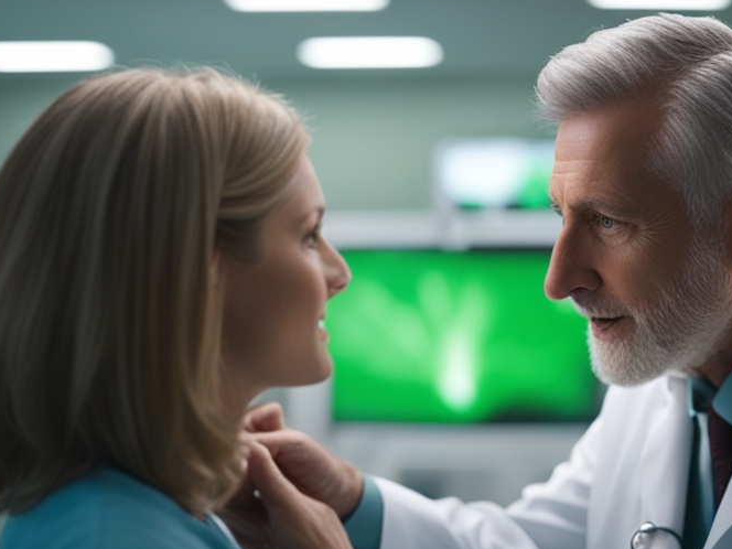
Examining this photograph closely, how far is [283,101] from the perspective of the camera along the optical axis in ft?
3.25

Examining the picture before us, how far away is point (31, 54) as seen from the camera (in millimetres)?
2859

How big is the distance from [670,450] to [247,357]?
0.66 metres

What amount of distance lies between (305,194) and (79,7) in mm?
1686

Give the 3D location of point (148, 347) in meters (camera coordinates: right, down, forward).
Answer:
(-0.18, 0.06, 0.80)

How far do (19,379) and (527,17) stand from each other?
1.92 meters

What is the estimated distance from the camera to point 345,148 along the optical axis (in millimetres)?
3305

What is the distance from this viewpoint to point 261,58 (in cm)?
295

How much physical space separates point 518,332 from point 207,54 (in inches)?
47.5

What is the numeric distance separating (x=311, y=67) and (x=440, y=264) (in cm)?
90

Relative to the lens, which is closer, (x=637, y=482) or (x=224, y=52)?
(x=637, y=482)

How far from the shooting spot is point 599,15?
95.6 inches

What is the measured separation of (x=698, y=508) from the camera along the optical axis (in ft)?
4.19

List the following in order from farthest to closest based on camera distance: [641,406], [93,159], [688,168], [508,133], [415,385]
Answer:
[508,133] > [415,385] > [641,406] > [688,168] > [93,159]

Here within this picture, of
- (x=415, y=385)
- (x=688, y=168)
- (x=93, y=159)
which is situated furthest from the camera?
(x=415, y=385)

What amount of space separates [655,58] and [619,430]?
56cm

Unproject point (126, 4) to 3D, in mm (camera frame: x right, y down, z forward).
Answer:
(-579, -653, 2357)

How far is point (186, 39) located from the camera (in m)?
2.65

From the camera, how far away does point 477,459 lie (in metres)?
2.56

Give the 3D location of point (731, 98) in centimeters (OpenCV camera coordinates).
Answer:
(45, -22, 117)

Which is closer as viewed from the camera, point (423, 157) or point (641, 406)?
point (641, 406)

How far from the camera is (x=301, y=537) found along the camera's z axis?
1.07 m

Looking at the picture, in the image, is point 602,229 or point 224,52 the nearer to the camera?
point 602,229
